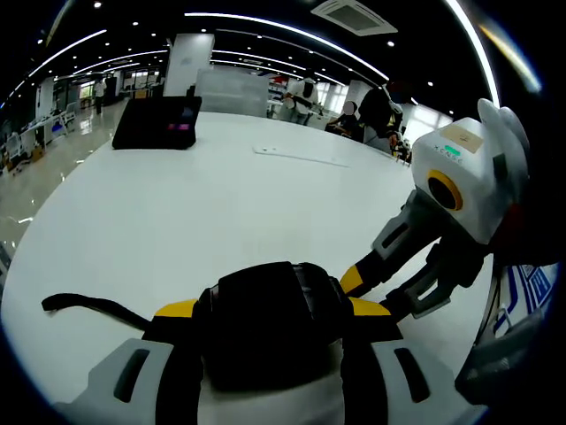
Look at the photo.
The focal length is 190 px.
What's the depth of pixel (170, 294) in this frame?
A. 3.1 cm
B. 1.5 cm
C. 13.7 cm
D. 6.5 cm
C
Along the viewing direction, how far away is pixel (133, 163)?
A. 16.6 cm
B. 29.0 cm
B
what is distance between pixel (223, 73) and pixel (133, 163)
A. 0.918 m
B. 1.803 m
A
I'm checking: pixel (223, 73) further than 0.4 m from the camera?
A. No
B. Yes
B
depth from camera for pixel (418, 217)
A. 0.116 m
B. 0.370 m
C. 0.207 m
A
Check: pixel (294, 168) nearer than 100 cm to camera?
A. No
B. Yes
B
